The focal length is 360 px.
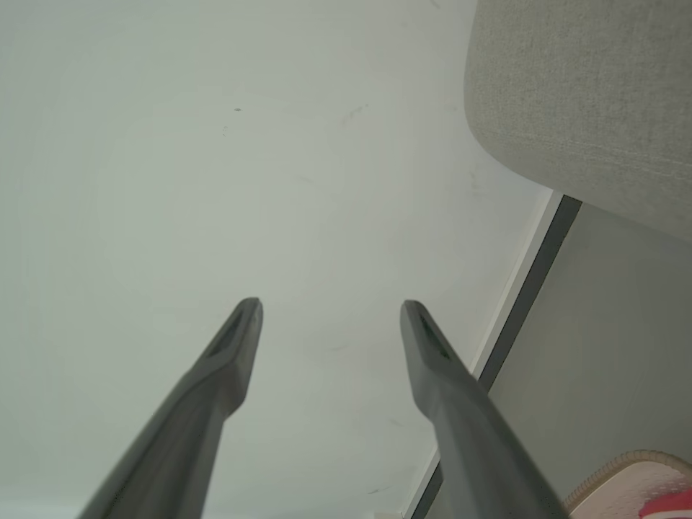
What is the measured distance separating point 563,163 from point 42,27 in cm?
64.0

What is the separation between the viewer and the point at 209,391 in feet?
0.24

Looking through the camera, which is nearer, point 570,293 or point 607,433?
point 607,433

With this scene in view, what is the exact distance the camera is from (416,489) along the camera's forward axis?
3.068 ft

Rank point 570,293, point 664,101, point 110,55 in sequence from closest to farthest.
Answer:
1. point 664,101
2. point 110,55
3. point 570,293

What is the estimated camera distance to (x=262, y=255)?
617 mm

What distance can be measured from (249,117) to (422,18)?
278 millimetres

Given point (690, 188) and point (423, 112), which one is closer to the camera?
point (690, 188)

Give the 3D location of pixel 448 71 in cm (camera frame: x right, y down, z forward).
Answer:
(14.8, -27.3, 53.3)

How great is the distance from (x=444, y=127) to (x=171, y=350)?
2.120 ft

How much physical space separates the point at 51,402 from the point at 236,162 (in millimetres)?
669

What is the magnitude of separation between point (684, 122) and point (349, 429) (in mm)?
820

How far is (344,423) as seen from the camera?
0.81m

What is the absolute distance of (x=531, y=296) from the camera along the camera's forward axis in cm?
70.7

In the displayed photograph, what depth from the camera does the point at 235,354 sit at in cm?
8.2

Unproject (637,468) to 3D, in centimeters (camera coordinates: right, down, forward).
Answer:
(29.9, 21.3, 33.7)

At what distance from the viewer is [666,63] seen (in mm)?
168

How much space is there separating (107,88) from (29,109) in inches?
4.76

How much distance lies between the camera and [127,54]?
18.84 inches

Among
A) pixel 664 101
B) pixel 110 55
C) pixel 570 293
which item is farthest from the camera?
pixel 570 293

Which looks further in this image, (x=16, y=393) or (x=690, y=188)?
(x=16, y=393)

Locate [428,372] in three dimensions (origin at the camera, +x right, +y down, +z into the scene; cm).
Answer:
(1.9, 2.6, 8.1)

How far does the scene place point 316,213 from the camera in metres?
0.60
